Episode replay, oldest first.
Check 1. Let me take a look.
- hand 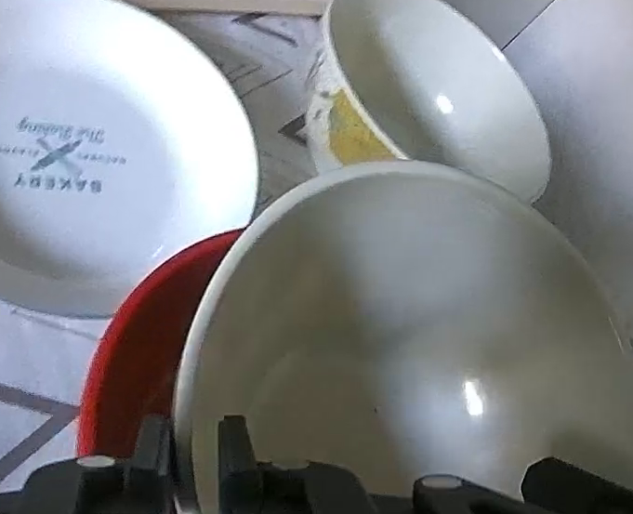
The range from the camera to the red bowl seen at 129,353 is 208 mm.
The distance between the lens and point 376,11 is 394 mm.
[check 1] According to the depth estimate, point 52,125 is 307 mm from the camera.
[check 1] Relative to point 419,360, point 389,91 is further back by 205 mm.
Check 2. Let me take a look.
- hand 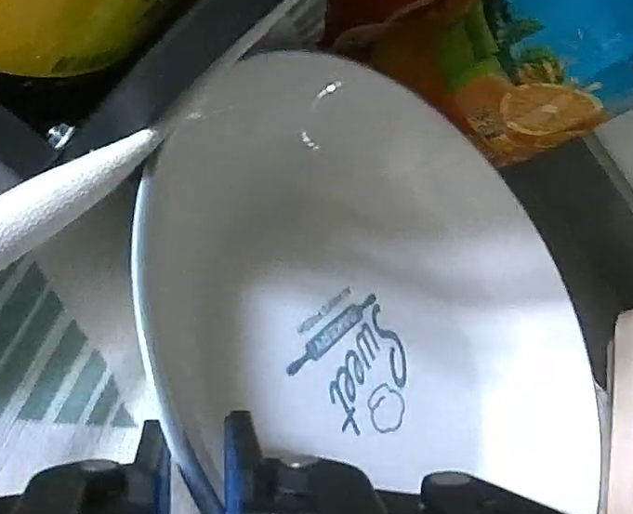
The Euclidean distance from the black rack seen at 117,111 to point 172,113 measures 12 mm.
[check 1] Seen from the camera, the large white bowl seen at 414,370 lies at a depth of 228 mm.
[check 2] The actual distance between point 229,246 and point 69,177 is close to 70 mm.
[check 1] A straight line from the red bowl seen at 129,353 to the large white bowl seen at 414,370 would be 93 mm long.
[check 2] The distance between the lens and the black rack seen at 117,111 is 145 mm.
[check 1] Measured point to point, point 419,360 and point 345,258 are 49 mm apart.
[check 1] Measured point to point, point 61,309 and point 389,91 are 260 mm apart.
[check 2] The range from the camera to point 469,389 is 243 mm.
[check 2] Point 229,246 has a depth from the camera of 202 mm.
